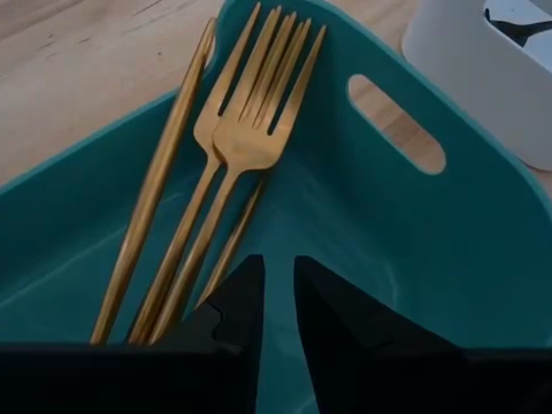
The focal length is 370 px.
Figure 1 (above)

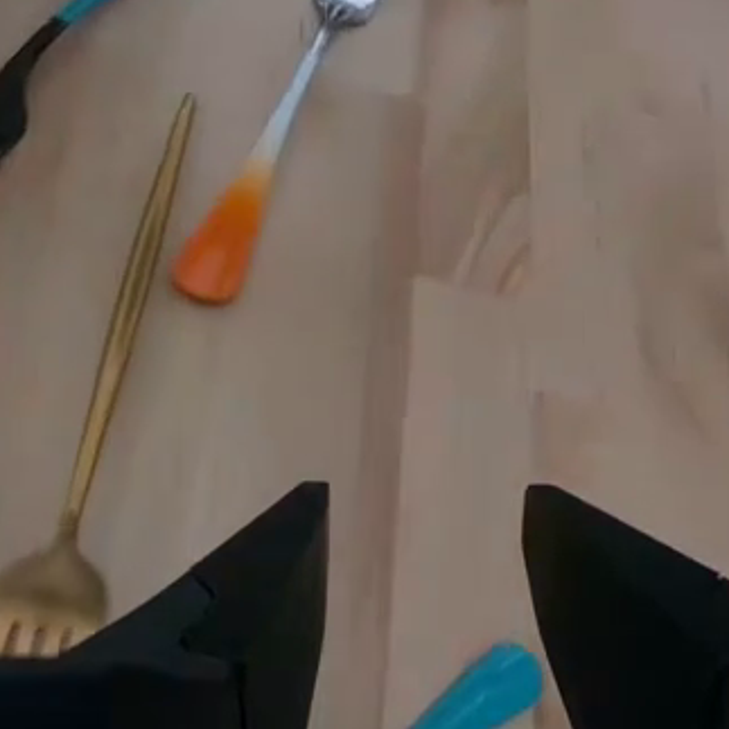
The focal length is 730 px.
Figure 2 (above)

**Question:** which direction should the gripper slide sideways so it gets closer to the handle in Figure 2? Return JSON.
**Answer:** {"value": "left"}

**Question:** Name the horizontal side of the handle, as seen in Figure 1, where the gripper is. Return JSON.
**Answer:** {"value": "right"}

